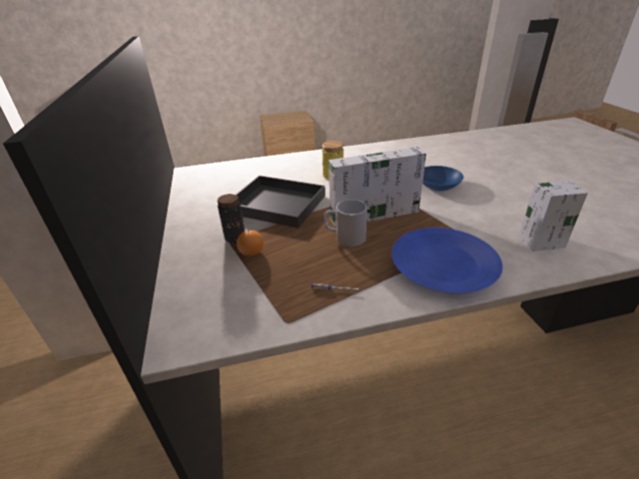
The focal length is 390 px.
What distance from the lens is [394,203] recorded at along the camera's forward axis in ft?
3.765

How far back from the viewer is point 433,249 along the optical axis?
102.4cm

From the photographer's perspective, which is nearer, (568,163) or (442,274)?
(442,274)

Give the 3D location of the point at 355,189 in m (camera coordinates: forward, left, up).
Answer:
(1.083, -0.103, 0.142)

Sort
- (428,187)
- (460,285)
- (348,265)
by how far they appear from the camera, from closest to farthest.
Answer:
(460,285)
(348,265)
(428,187)

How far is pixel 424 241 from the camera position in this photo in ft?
3.441

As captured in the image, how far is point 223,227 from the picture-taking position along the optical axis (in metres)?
1.062

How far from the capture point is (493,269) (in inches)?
36.62

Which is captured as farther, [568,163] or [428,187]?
[568,163]

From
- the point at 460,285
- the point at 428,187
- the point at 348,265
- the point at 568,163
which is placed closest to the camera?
the point at 460,285

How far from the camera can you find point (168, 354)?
780 millimetres

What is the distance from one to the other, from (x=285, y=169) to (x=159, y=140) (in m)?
0.457

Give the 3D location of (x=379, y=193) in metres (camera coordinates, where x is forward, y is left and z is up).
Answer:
(1.113, -0.175, 0.134)

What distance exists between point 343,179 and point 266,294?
382 millimetres

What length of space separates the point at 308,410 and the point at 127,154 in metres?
1.271

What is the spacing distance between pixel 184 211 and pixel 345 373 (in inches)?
42.13

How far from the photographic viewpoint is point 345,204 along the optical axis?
1.071 meters

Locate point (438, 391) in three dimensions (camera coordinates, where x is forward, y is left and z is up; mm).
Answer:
(1713, -531, -677)

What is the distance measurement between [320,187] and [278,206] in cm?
15.8

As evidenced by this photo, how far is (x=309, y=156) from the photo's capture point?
1.594 meters

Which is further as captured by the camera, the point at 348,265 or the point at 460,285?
the point at 348,265

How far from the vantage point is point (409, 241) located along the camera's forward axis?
1042 mm

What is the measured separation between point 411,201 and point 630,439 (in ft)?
4.432
